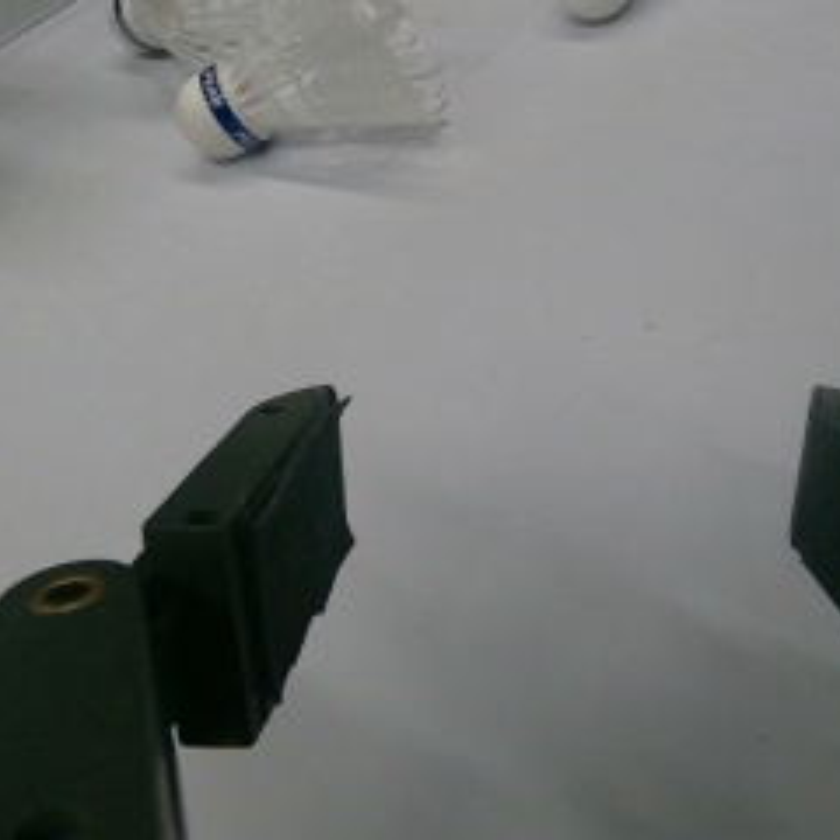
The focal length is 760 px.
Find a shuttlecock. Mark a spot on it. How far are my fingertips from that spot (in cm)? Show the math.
Where the fingertips would meet: at (569, 464), depth ≈ 11.2 cm
Shuttlecock: at (327, 75), depth ≈ 21.2 cm
Forward = object depth - fingertip depth = 21.2 - 11.2 = 10.0 cm
Right of the fingertips ≈ -6.0 cm
Down from the fingertips ≈ -10.3 cm
Distance = sqrt(forward^2 + right^2 + down^2) = sqrt(10.0^2 + (-6.0)^2 + (-10.3)^2) = 15.6 cm
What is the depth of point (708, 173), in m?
0.195
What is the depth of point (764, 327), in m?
0.159
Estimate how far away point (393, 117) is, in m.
0.222
